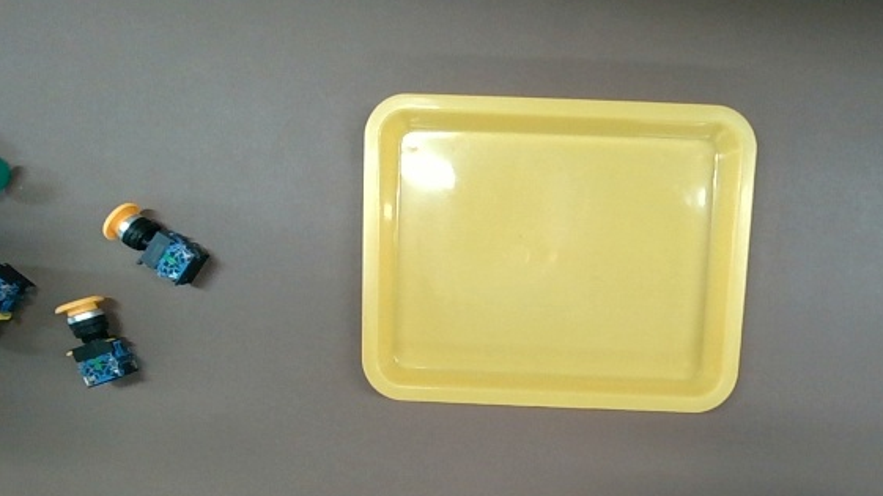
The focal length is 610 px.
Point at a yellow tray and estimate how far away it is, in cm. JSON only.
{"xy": [556, 244], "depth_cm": 55.6}
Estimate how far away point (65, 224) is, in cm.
56.1
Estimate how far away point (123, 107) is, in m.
0.548
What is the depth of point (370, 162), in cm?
52.8
